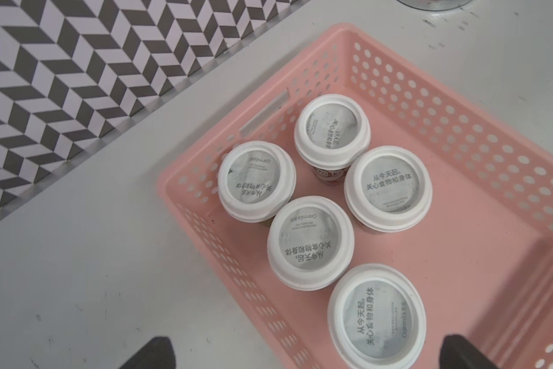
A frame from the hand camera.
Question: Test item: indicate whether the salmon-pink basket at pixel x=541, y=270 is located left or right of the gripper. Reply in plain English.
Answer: It's right for the salmon-pink basket.

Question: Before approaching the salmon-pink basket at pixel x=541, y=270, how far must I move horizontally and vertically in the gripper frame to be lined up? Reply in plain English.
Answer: Shift 23.7 centimetres right and 11.1 centimetres down.

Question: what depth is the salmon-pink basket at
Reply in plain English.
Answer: Roughly 27.6 centimetres.

